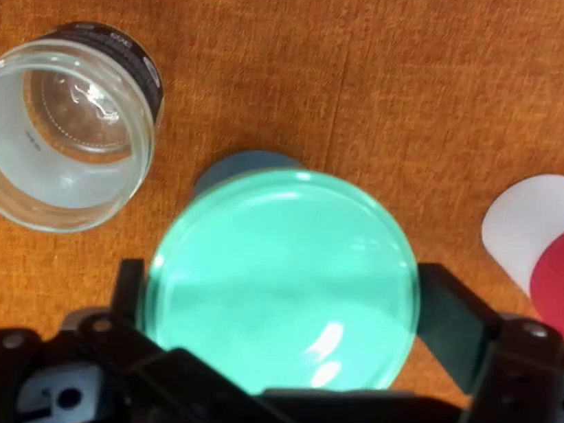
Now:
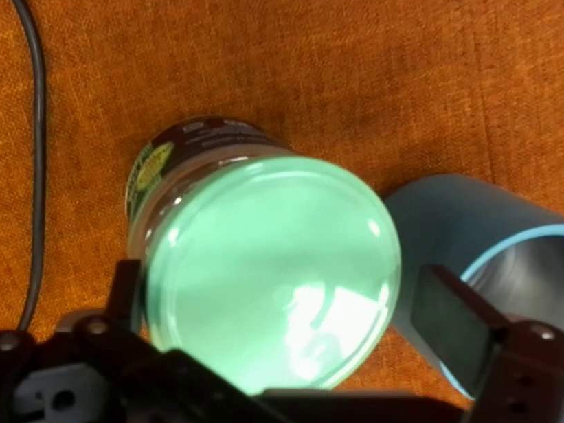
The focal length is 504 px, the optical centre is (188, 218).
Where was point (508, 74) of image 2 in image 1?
[363, 97]
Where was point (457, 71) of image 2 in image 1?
[325, 77]
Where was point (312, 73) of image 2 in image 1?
[210, 29]
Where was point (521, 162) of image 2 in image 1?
[349, 172]
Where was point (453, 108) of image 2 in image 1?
[311, 105]
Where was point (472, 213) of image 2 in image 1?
hidden
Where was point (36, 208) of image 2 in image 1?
out of view
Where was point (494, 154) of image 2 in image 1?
[330, 157]
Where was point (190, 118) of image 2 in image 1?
[97, 23]
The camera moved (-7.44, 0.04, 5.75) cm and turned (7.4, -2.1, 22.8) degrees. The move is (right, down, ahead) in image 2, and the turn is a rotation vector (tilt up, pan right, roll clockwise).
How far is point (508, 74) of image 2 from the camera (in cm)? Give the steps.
Match in image 1: (363, 97)
Lens distortion: small
Without the rotation = (363, 97) rotated by (-7.4, 2.1, -22.8) degrees = (331, 101)
Disparity in x = 331 - 508 = -177 px
Pixels from centre = 331 - 188 = 143 px
Depth = (focal length * move right - pixels from centre * move ahead) / disparity = (504 * (-7.44) - 143 * 5.75) / (-177) = (-3749.76 - 822.25) / (-177) = -4572.01 / (-177) = 25.8 cm
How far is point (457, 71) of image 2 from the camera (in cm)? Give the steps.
Match in image 1: (325, 77)
Lens distortion: small
Without the rotation = (325, 77) rotated by (-7.4, 2.1, -22.8) degrees = (288, 99)
Disparity in x = 288 - 457 = -169 px
Pixels from centre = 288 - 188 = 100 px
Depth = (focal length * move right - pixels from centre * move ahead) / disparity = (504 * (-7.44) - 100 * 5.75) / (-169) = (-3749.76 - 575) / (-169) = -4324.76 / (-169) = 25.6 cm
